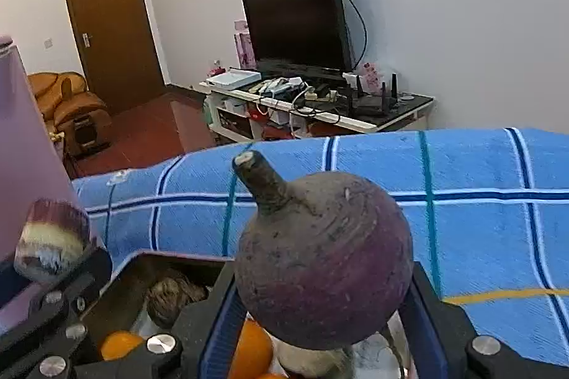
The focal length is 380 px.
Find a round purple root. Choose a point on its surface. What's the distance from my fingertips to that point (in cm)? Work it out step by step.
Where the fingertips would meet: at (324, 277), depth ≈ 12.9 cm
Round purple root: at (324, 260), depth ≈ 8.6 cm
Forward = object depth - fingertip depth = 8.6 - 12.9 = -4.3 cm
Right of the fingertips ≈ 0.0 cm
Down from the fingertips ≈ -1.6 cm
Distance = √(forward² + right² + down²) = √((-4.3)² + 0.0² + (-1.6)²) = 4.6 cm
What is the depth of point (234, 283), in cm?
10.1
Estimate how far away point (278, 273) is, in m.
0.088
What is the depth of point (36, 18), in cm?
292.4
